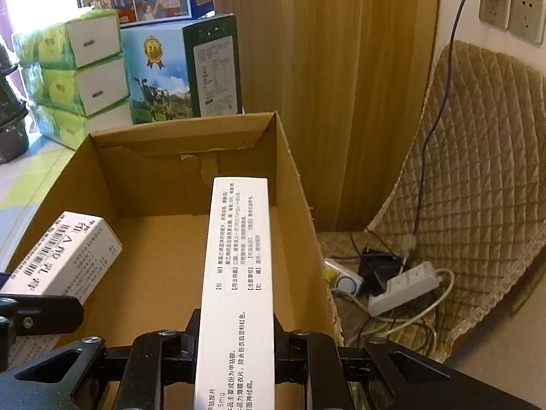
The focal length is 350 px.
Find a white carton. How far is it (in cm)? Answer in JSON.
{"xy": [234, 378], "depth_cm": 9.0}
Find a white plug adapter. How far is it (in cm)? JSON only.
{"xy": [418, 281], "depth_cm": 59.4}
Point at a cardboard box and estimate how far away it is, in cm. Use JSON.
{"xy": [147, 179], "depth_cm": 39.9}
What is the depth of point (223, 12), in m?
0.563
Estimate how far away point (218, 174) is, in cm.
39.4
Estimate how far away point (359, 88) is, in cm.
69.6
